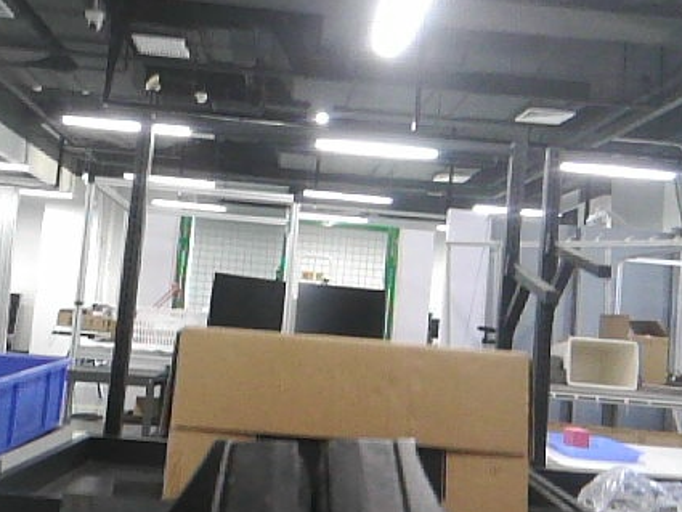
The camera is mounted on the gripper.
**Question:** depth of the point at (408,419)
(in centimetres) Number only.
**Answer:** 99.7

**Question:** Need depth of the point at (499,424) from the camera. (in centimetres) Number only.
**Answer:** 100.6

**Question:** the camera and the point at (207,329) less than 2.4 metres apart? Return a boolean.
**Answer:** true

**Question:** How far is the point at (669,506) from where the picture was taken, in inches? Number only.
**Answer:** 67.8

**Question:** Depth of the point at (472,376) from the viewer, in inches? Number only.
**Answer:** 39.8

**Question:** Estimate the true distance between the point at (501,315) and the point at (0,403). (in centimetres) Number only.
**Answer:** 116.6

